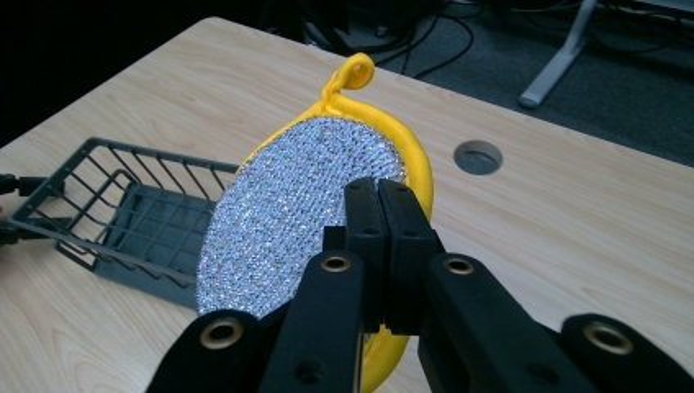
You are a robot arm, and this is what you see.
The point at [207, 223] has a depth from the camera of 33.2 cm.
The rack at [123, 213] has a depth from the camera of 34.3 cm.
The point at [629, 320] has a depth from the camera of 26.6 cm.
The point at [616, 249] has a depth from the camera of 29.9 cm.
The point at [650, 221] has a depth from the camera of 31.0 cm.
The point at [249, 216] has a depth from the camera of 15.2 cm.
